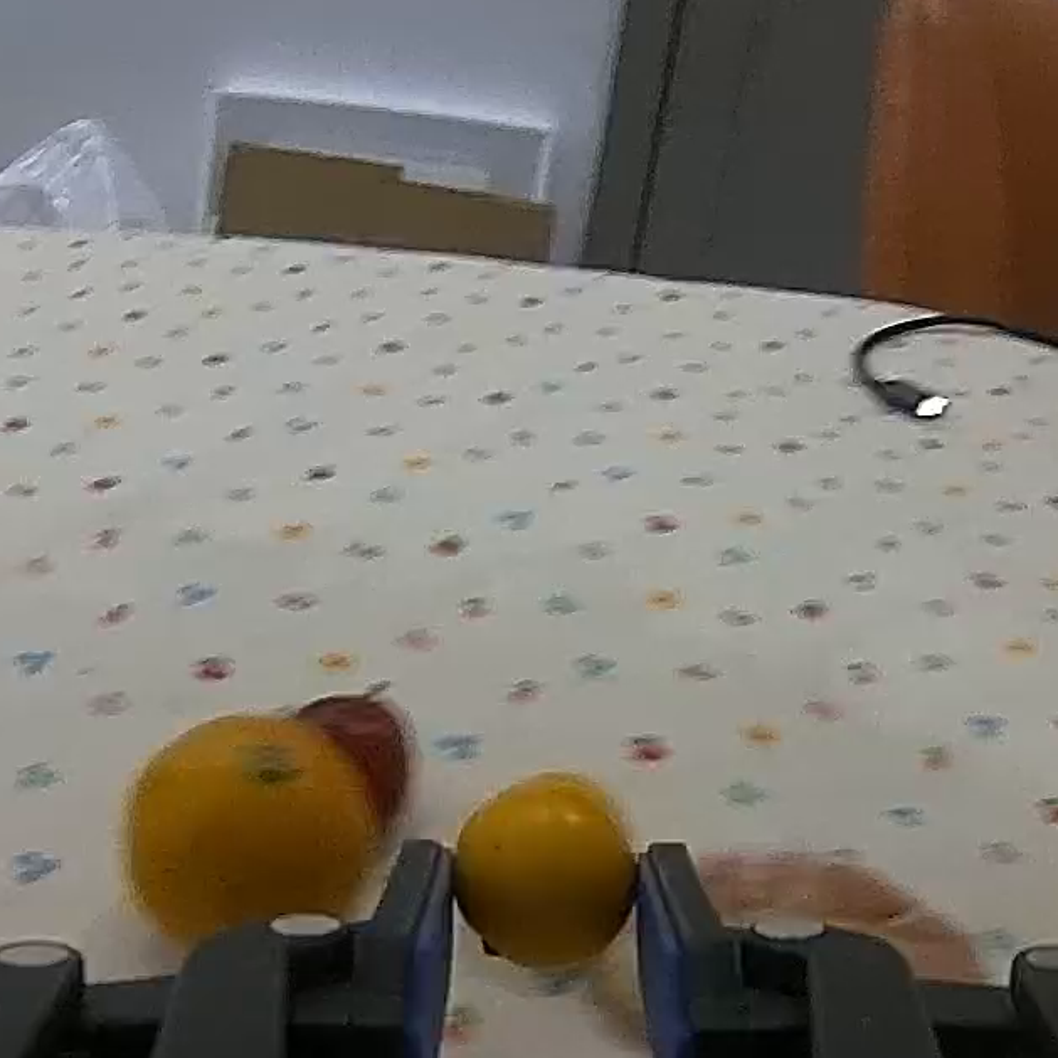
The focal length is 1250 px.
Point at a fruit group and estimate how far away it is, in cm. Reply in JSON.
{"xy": [251, 816], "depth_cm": 17.4}
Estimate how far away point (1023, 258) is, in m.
0.598
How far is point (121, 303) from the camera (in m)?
0.404
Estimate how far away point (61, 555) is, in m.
0.275
